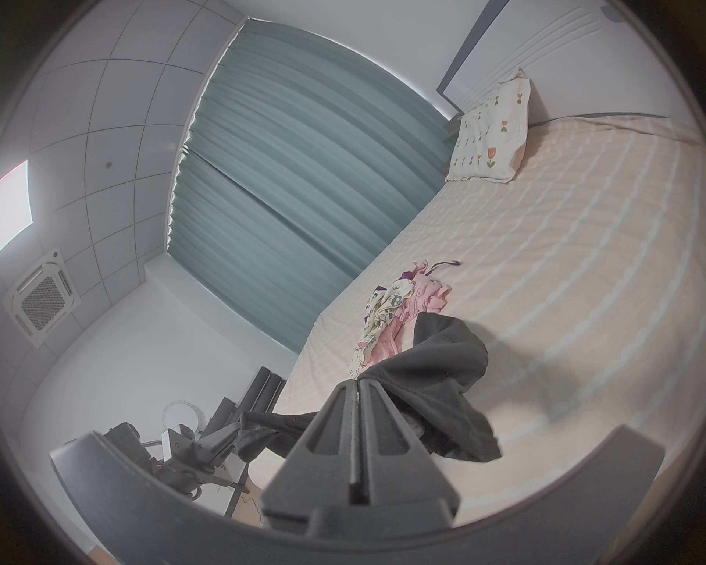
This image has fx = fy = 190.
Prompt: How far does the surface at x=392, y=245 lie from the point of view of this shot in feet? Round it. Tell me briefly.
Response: Looks like 4 ft.

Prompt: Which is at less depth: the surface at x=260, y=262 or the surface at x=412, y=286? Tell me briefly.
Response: Closer: the surface at x=412, y=286

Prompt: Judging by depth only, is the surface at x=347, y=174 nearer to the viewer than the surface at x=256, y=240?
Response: yes

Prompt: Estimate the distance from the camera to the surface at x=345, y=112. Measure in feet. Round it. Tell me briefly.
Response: Roughly 4 ft.

